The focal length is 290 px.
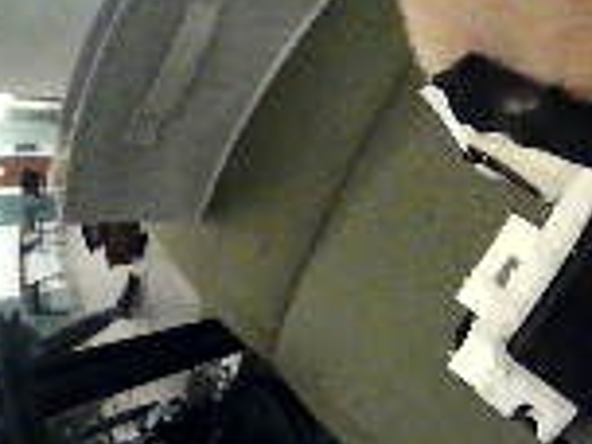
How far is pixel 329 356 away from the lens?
0.248 meters

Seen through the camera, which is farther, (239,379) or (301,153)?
(239,379)

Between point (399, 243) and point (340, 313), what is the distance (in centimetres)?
8.1

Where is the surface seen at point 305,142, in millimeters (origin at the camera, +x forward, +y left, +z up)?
(277, -7, 73)

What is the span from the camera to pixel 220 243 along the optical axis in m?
0.361

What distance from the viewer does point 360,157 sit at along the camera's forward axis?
23.9 cm

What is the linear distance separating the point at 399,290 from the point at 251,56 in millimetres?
253

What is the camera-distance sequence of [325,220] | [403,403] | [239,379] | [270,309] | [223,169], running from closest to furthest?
[403,403]
[325,220]
[270,309]
[223,169]
[239,379]

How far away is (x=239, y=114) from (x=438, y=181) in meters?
0.220

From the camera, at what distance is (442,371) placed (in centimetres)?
17.5

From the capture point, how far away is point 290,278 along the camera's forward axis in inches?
11.29

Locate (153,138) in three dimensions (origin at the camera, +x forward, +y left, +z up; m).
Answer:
(0.279, 0.136, 0.081)

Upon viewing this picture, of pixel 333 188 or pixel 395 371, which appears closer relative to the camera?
pixel 395 371

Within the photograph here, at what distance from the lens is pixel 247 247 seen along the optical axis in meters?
0.327

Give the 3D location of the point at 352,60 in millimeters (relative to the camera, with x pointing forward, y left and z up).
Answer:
(253, -41, 146)

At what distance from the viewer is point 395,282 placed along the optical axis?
8.17 inches

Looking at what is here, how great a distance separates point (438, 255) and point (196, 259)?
318 millimetres

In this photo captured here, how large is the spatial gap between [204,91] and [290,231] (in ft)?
0.510

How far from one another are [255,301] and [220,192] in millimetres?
132

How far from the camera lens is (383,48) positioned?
0.234m

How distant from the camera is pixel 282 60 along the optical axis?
0.301m

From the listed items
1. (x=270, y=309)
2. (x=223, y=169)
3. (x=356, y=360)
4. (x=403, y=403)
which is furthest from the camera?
(x=223, y=169)

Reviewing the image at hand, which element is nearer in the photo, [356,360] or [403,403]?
[403,403]
